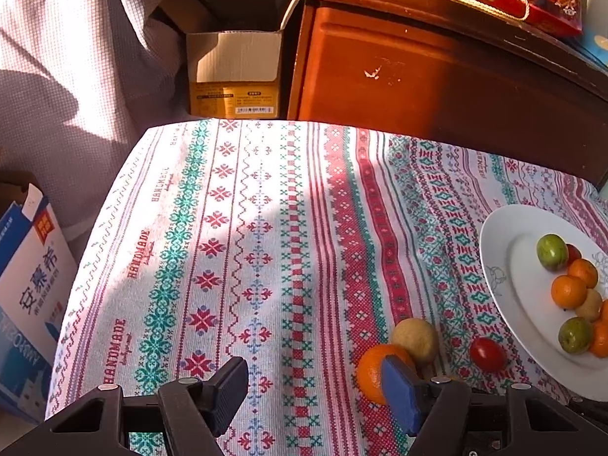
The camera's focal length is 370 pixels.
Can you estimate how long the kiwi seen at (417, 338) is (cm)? 3.0 cm.
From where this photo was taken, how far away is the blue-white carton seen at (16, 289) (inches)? 12.7 in.
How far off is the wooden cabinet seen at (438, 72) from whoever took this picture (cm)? Around 31.2 cm.
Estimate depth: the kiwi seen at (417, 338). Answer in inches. The camera is 7.8 in from the kiwi seen at (417, 338).
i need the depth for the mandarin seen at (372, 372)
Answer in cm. It's roughly 18.5 cm from the lens.
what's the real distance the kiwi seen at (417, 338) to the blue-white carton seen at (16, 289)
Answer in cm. Close to 42.5 cm.
